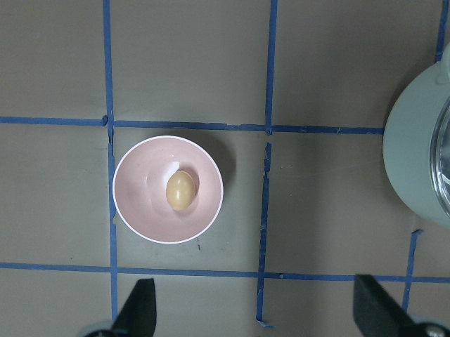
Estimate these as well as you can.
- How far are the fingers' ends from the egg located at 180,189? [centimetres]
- 32.2 centimetres
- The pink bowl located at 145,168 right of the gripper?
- no
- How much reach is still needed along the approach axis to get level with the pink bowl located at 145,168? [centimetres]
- 33.7 centimetres
